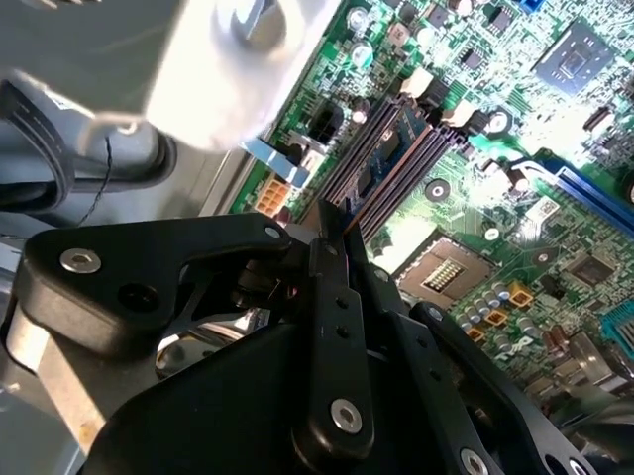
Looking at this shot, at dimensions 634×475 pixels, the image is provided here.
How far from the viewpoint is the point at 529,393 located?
0.893 feet

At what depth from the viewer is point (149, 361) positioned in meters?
0.069

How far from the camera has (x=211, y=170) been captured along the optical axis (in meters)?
0.200

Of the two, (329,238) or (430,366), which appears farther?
(329,238)

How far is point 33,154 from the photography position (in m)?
0.194

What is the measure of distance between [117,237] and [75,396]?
3.1cm

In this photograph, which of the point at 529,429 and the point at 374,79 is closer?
the point at 529,429

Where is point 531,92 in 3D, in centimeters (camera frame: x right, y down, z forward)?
(8.9, -6.0, 16.1)

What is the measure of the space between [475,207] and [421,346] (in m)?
0.122

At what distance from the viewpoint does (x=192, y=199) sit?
0.688 feet

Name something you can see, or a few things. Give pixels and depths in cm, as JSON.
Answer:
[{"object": "ram", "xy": [380, 158], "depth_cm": 17.1}]

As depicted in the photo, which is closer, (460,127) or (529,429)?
(529,429)

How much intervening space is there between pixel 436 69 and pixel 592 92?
6.6 centimetres

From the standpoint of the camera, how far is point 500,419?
0.294 ft

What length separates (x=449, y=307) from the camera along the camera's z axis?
229 mm

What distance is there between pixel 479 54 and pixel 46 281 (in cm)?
16.2

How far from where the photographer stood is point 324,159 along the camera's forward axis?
0.176 m

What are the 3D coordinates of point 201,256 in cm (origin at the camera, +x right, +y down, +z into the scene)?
(-2.6, 0.4, 8.7)
